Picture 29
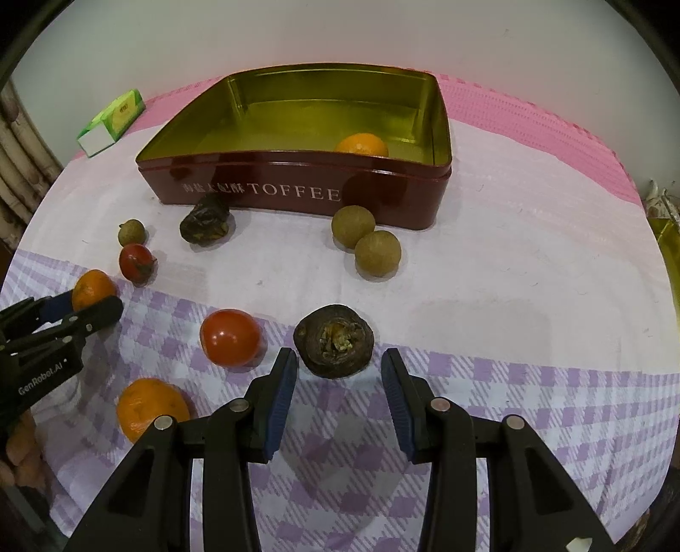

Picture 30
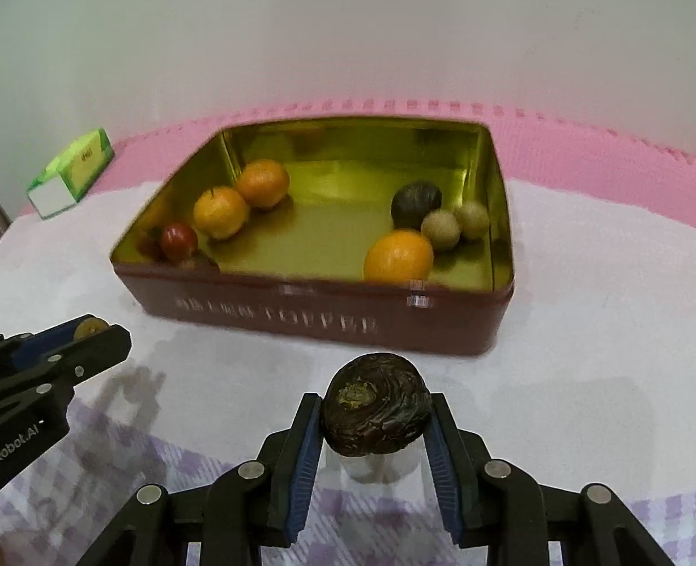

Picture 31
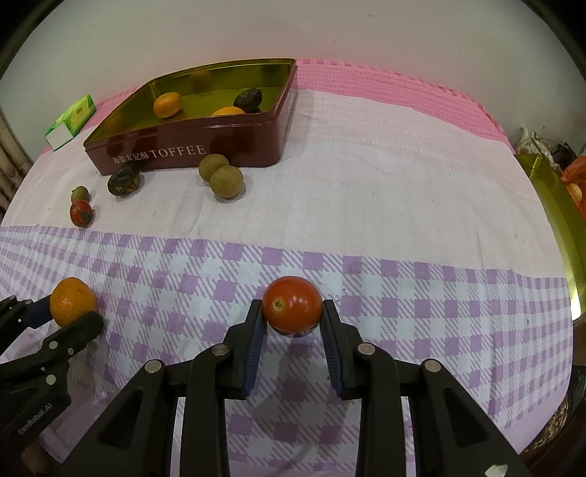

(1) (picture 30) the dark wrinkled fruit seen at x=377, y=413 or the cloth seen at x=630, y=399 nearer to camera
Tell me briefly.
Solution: Going with the dark wrinkled fruit.
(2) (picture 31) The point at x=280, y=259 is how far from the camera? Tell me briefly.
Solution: Around 14.3cm.
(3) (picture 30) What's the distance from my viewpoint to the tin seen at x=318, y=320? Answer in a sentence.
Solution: The tin seen at x=318, y=320 sits about 17.1cm away.
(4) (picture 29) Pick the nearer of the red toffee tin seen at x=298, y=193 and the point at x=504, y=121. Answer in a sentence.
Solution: The red toffee tin seen at x=298, y=193 sits closer.
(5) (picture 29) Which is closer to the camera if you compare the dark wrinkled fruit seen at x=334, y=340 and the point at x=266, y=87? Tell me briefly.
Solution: Should be the dark wrinkled fruit seen at x=334, y=340.
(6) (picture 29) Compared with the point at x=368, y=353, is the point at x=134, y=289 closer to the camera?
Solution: no
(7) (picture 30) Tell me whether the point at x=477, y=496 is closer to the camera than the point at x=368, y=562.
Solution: yes
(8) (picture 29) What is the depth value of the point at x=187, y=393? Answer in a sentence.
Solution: I'd say 12.3cm.
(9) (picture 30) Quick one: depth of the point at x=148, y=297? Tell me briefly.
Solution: 19.8cm, roughly.
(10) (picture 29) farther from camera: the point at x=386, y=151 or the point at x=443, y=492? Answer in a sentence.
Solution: I think the point at x=386, y=151.
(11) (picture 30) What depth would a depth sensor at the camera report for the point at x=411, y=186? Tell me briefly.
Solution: 22.8cm.
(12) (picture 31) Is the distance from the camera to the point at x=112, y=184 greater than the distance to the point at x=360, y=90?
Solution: no
